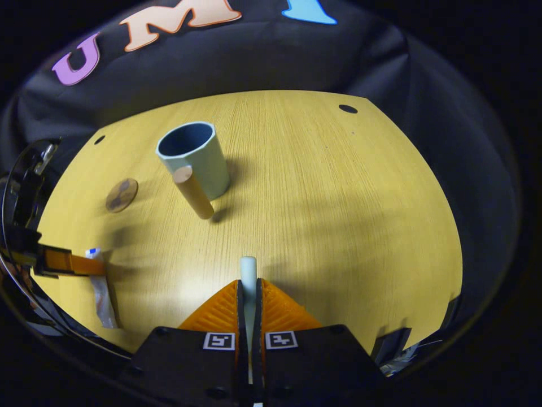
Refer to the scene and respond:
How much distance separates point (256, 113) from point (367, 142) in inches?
10.79

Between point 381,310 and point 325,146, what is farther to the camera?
point 325,146

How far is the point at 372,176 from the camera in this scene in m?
0.286

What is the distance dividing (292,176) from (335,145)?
0.133 metres

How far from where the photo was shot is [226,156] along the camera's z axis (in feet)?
1.034

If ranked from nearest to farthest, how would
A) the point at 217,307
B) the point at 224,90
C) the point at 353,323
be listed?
the point at 217,307 → the point at 353,323 → the point at 224,90

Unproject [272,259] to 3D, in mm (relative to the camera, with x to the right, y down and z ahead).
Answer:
(3, 77, 213)

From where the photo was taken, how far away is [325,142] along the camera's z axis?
33.5 cm

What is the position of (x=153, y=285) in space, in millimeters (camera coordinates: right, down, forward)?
(-155, 127, 184)

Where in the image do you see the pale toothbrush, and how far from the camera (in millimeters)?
[248, 267], 130 millimeters

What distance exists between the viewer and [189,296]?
18.2cm

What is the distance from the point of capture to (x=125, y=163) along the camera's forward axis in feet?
1.043

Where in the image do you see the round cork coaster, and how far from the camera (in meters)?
(121,195), 0.262 meters

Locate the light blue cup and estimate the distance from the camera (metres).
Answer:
[193, 158], 0.179 metres

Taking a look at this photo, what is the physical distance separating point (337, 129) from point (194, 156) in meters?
0.325

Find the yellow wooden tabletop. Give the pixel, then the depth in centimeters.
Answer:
[327, 198], 26.3 centimeters

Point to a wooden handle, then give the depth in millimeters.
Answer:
(193, 192), 177 millimeters

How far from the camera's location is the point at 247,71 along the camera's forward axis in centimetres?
41.9

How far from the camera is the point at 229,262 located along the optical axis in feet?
0.690

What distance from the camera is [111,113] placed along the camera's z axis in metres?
0.427

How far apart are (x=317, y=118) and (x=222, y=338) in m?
0.465

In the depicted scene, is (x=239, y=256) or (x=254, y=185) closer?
(x=239, y=256)

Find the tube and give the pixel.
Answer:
(101,291)
